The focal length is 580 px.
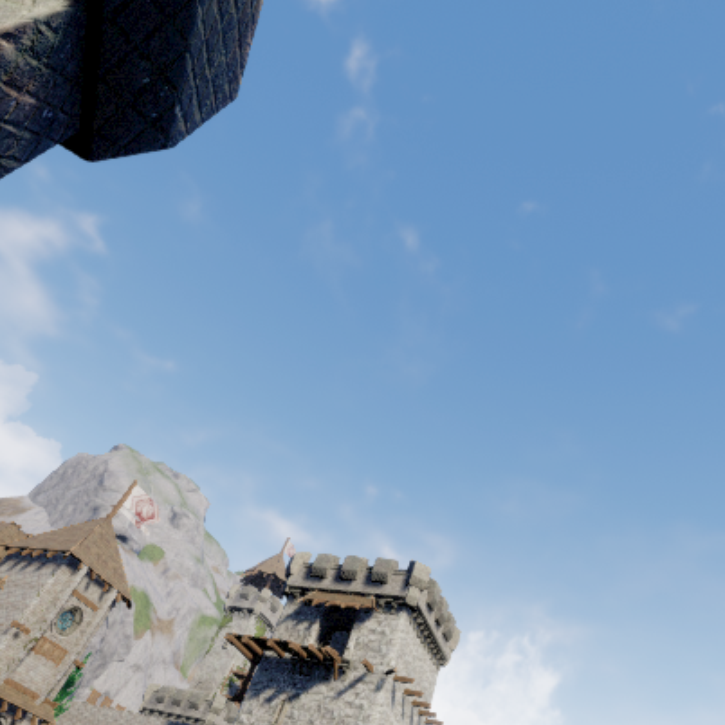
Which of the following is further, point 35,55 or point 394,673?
point 394,673

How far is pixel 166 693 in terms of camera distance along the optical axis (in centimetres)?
7011

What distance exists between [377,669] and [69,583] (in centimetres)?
2227

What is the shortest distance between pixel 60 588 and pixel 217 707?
35.8 m

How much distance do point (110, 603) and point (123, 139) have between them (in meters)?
47.0

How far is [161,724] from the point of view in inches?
1833

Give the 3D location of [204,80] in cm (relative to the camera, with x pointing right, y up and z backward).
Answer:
(-114, 211, -496)

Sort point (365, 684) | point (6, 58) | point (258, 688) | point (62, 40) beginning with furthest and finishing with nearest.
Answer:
point (258, 688)
point (365, 684)
point (62, 40)
point (6, 58)

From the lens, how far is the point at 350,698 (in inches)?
1387

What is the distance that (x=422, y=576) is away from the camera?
1575 inches

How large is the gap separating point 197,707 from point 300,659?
129 ft

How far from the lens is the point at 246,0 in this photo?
16.1 feet

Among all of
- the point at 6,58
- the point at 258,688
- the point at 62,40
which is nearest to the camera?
the point at 6,58

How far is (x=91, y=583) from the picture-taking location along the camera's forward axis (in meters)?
43.3

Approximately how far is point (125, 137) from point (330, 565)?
4243 cm

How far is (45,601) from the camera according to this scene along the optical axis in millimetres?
40456

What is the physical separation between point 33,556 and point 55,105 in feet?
152

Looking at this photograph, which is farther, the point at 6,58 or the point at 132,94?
the point at 132,94

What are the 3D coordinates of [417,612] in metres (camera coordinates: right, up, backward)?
(4.12, -18.13, -39.42)

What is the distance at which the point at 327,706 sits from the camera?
3541 cm

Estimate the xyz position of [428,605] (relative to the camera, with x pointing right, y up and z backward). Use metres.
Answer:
(5.08, -18.26, -40.83)

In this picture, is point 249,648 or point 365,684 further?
point 249,648

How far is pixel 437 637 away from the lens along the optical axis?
42565 mm
